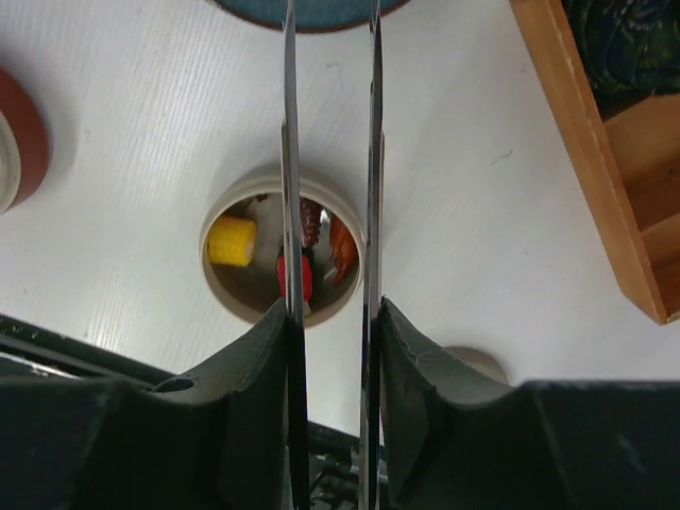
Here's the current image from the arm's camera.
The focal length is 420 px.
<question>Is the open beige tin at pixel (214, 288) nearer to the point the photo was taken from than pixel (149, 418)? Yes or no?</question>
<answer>no</answer>
